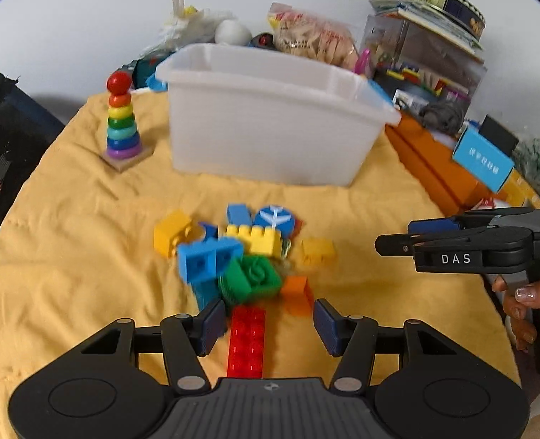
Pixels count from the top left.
Q: How much distance separates the camera from the orange brick near (297, 294)? (Unit: centimetres) Round it.
A: Roughly 20 centimeters
Q: farther from camera: the blue brick near (207, 260) or the rainbow stacking toy near (121, 123)?
A: The rainbow stacking toy
Q: How far back from the lens is the white plastic bin near (269, 134)? (Unit: centimetres) Round it.
A: Roughly 28 centimeters
Q: How long would a straight line from the long red brick near (247, 344) to the yellow cloth near (73, 240) be? (Unit: centimetres) Round it.
A: Roughly 19 centimeters
Q: Camera-to-long red brick near (247, 344) range? (Unit: centimetres) Round it.
A: Roughly 16 centimeters
Q: How far back from the lens is the yellow cloth near (73, 240)? (Unit: centimetres) Round it.
A: Roughly 21 centimeters
Q: I want to know how far point (297, 160) is from the camera. (Unit: centimetres) Round it.
A: Roughly 31 centimeters
